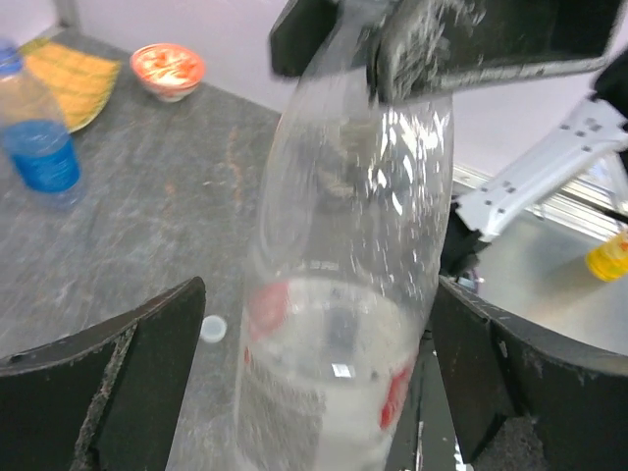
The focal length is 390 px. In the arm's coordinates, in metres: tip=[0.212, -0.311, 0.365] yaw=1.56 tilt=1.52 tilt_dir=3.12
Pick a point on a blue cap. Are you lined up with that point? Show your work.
Blue cap: pixel (12, 63)
Spot straight below the gripper: (315, 284)
Error right in the picture ≈ -0.267 m
Error up in the picture ≈ 0.272 m
Picture right, in the arm's axes = (cos(yaw), sin(yaw)) = (cos(1.56), sin(1.56)) = (0.011, 1.000)
Picture up, in the arm's axes = (-sin(yaw), cos(yaw)) = (-1.000, 0.011)
Move = error right · picture right + error up · picture up = -0.267 · (0.011, 1.000) + 0.272 · (-1.000, 0.011) = (-0.275, -0.264) m
Goal = tip + move = (0.212, -0.311) + (-0.275, -0.264) = (-0.063, -0.575) m
Length of the move = √((-0.275)² + (-0.264)²) = 0.381 m
Lined up (within 0.02 m)? 0.381 ≥ 0.02, so no
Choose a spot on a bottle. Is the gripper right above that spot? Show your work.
Bottle: pixel (35, 137)
Spot straight below the gripper: (315, 284)
Error right in the picture ≈ -0.266 m
Error up in the picture ≈ 0.258 m
Picture right, in the arm's axes = (cos(yaw), sin(yaw)) = (cos(1.56), sin(1.56)) = (0.011, 1.000)
Picture up, in the arm's axes = (-sin(yaw), cos(yaw)) = (-1.000, 0.011)
Move = error right · picture right + error up · picture up = -0.266 · (0.011, 1.000) + 0.258 · (-1.000, 0.011) = (-0.261, -0.263) m
Goal = tip + move = (0.212, -0.311) + (-0.261, -0.263) = (-0.049, -0.574) m
Length of the move = √((-0.261)² + (-0.263)²) = 0.371 m
Lined up (within 0.02 m)? 0.371 ≥ 0.02, so no
